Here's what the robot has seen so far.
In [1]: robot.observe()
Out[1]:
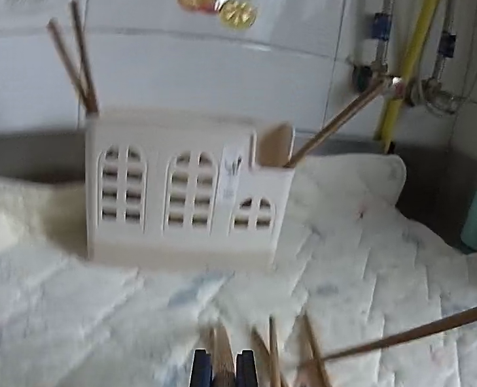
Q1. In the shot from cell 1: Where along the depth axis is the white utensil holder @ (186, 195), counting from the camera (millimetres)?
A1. It's roughly 357 millimeters from the lens.

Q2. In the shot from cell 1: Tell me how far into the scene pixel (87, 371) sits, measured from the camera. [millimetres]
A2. Around 238 millimeters.

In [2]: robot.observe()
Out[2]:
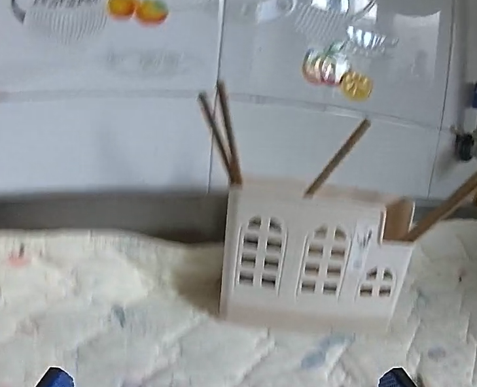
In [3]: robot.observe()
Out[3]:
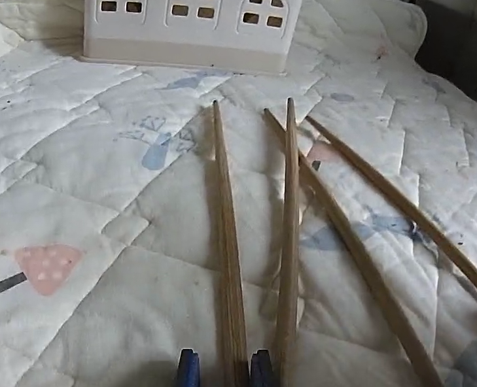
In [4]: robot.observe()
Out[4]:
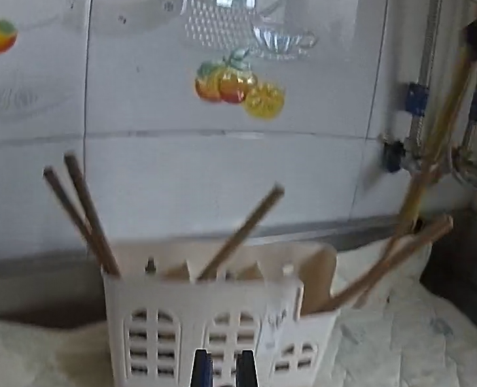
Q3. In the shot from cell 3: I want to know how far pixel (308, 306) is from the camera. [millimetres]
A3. Around 152 millimeters.

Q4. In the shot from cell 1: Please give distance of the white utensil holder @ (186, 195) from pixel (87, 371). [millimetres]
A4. Best guess: 175 millimeters.

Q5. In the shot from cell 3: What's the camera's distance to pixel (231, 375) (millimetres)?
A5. 121 millimeters, roughly.

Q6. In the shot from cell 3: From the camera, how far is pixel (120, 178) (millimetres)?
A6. The depth is 196 millimeters.

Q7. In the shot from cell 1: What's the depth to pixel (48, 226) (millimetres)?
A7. Estimated at 396 millimeters.

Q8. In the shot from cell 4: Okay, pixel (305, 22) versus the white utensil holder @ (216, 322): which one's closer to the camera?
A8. Should be the white utensil holder @ (216, 322).

